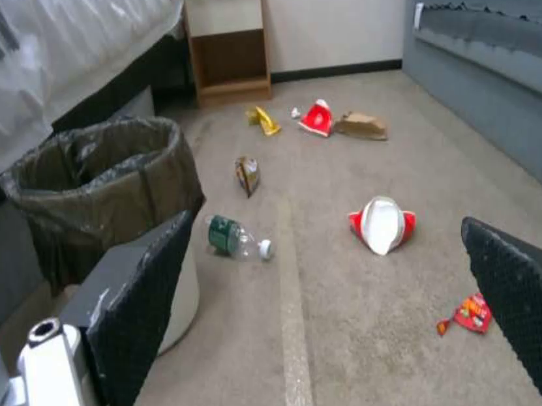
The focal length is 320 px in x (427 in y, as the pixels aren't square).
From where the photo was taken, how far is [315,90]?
1762mm

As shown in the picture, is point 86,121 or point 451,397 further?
point 86,121

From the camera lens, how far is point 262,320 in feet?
1.914

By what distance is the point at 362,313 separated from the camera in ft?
1.857

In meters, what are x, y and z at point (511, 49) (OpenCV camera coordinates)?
(0.694, -0.333, 0.892)

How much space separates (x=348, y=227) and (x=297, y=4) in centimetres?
136.2

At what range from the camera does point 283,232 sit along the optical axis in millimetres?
786

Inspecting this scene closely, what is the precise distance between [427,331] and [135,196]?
482mm

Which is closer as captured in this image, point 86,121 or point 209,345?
point 209,345

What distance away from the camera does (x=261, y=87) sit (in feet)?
5.576

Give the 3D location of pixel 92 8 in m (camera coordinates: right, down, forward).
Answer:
(-0.454, -0.373, 0.848)

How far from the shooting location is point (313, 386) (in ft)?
1.548

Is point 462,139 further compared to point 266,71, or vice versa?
point 266,71

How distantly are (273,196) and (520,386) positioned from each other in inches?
25.30

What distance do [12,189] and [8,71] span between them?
0.241 metres

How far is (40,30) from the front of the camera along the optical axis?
659mm

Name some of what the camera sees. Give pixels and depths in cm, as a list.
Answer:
- trash can (98,182): 40.9 cm

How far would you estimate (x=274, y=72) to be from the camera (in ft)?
6.397
